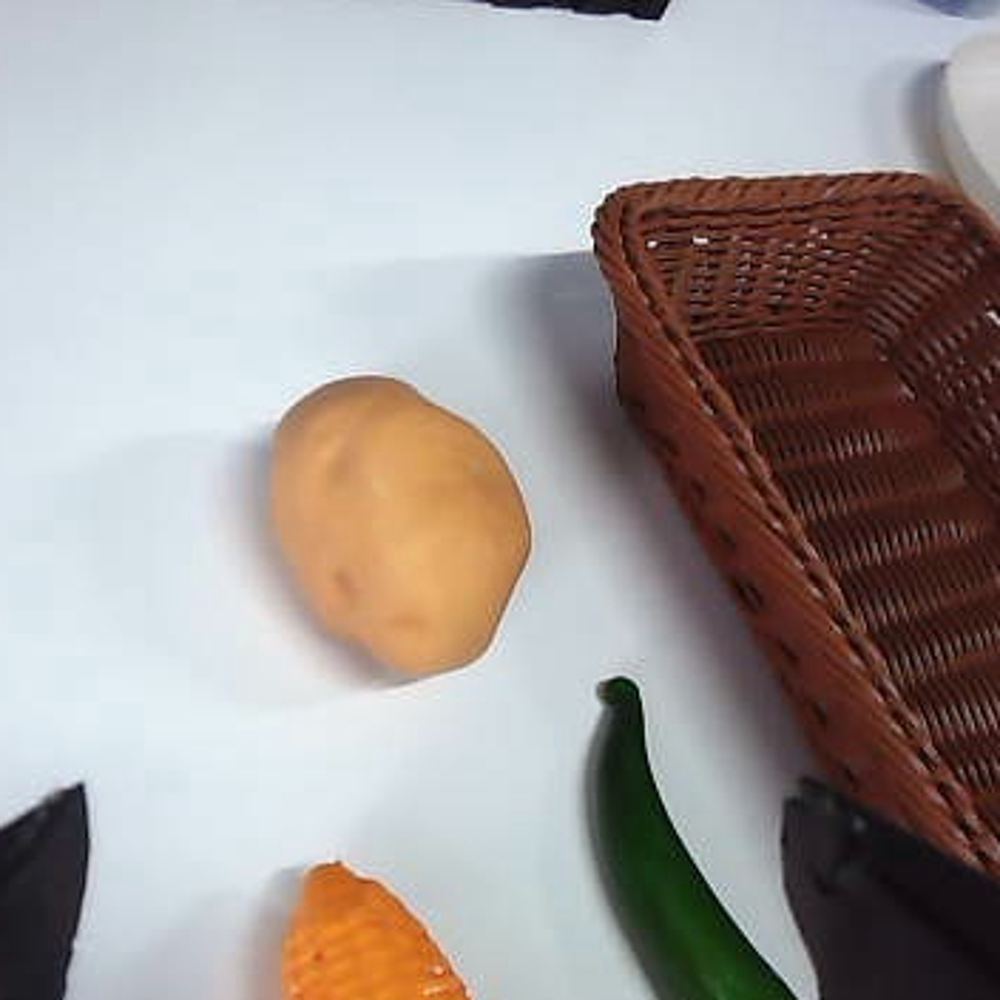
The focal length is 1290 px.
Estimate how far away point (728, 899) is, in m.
0.380
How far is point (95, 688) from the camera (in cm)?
34.8
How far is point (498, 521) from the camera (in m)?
0.340
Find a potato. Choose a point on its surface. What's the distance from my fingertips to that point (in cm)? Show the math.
Where the fingertips would meet: at (438, 827), depth ≈ 13.3 cm
Potato: at (401, 524), depth ≈ 32.7 cm
Forward = object depth - fingertip depth = 32.7 - 13.3 = 19.4 cm
Right of the fingertips ≈ -0.9 cm
Down from the fingertips ≈ -3.8 cm
Total distance = sqrt(forward^2 + right^2 + down^2) = sqrt(19.4^2 + (-0.9)^2 + (-3.8)^2) = 19.8 cm
